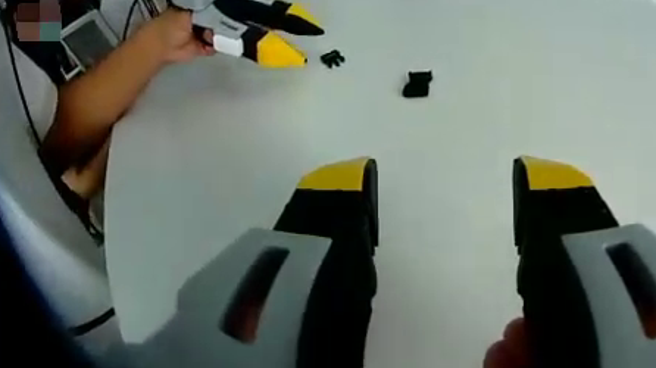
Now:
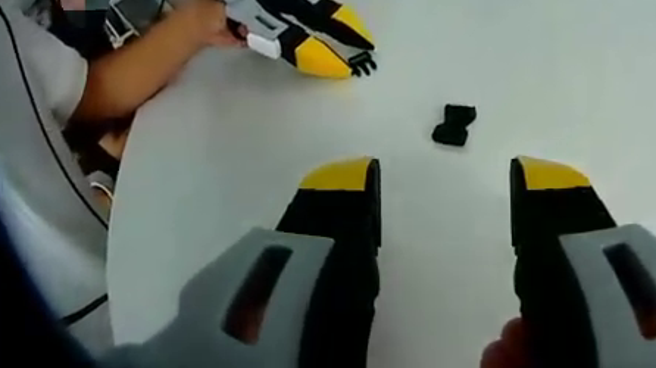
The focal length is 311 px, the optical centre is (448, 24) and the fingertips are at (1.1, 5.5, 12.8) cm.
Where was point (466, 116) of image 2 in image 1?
[425, 79]
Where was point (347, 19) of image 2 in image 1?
[300, 13]
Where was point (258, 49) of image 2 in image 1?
[222, 50]
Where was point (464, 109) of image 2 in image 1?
[423, 74]
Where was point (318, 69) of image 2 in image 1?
[278, 62]
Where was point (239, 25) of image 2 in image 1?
[204, 30]
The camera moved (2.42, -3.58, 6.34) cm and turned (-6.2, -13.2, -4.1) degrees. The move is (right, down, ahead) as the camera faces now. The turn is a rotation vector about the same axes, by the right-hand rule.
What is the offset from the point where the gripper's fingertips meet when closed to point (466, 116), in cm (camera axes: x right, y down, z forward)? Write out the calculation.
Same point in image 1: (425, 79)
Lens distortion: small
Without the rotation = (425, 79) rotated by (6.2, 13.2, 4.1) degrees = (494, 46)
Shift in y = 46 - 116 = -70 px
Pixels from centre = 46 - 24 = 22 px
Depth = (focal length * move down - pixels from centre * move ahead) / shift = (311 * (-3.58) - 22 * 6.34) / (-70) = (-1113.38 - 139.48) / (-70) = -1252.86 / (-70) = 17.9 cm
Right of the camera ≈ 1.0 cm
Down from the camera ≈ 5.5 cm
Offset = (right, down, depth) - fingertips = (1.0, 5.5, 17.9) - (1.1, 5.5, 12.8) = (-0.1, 0.0, 5.1) cm
Between the fingers? no
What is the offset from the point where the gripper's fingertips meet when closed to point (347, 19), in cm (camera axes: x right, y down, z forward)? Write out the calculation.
Same point in image 1: (300, 13)
Lens distortion: too large to triangulate
Depth ≈ 27.4 cm
Right of the camera ≈ -9.2 cm
Down from the camera ≈ -0.4 cm
Offset = (right, down, depth) - fingertips = (-9.2, -0.4, 27.4) - (1.1, 5.5, 12.8) = (-10.3, -5.9, 14.6) cm
Between the fingers? no
